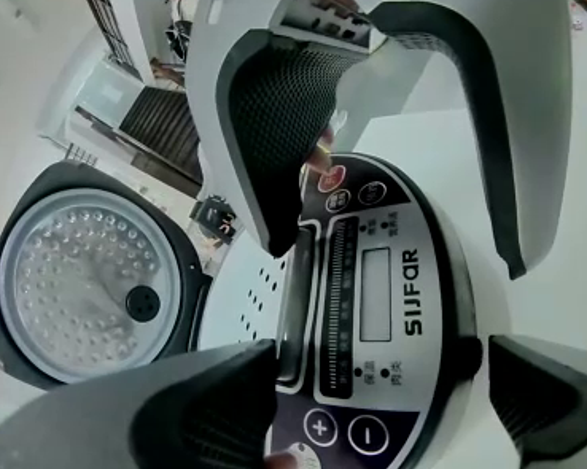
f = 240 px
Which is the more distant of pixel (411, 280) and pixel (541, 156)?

When pixel (411, 280) and pixel (541, 156) are compared by camera distance, the farther is pixel (411, 280).

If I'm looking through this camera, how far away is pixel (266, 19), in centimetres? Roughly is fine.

Measured from the camera, pixel (266, 19) is 7 centimeters away.

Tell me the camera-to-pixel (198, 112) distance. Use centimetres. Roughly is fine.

Pixel (198, 112) lies at roughly 11 centimeters from the camera.

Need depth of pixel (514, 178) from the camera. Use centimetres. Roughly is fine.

Along the camera's viewing axis, pixel (514, 178) is 5 centimeters out.

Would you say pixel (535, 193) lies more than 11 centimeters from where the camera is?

no

